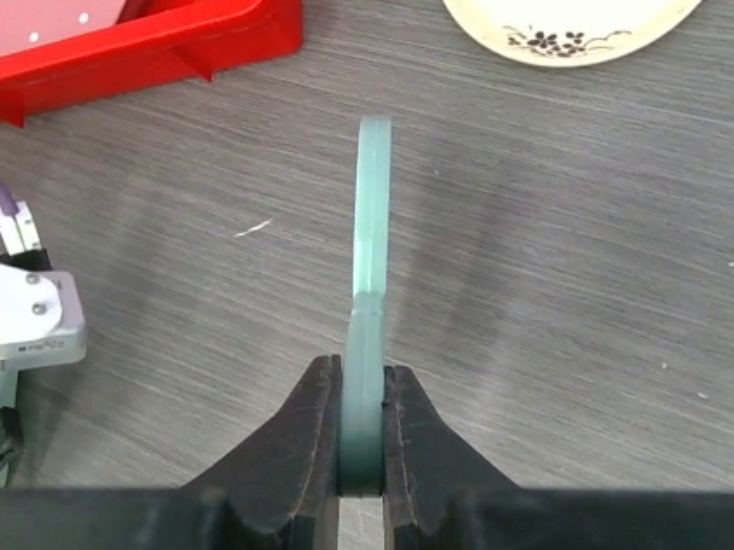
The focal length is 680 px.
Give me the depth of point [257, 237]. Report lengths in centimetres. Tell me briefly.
The distance between the lens and point [257, 237] is 40.0 cm.
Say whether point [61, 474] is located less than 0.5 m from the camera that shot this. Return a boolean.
True
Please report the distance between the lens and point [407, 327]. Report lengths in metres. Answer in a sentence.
From where the picture was taken, point [407, 327] is about 0.363 m away.
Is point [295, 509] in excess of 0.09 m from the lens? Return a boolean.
False
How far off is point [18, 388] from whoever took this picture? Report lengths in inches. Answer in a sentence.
In this image, the depth of point [18, 388] is roughly 17.3 in.
